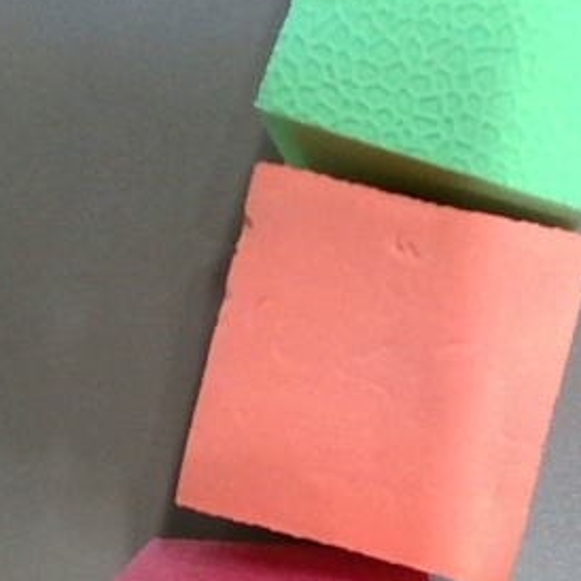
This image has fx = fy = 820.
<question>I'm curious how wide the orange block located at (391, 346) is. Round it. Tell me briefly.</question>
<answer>2 inches, roughly.</answer>
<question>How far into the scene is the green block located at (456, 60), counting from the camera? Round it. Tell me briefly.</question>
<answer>Estimated at 5 inches.</answer>
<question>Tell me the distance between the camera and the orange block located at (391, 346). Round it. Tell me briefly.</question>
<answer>Approximately 5 inches.</answer>
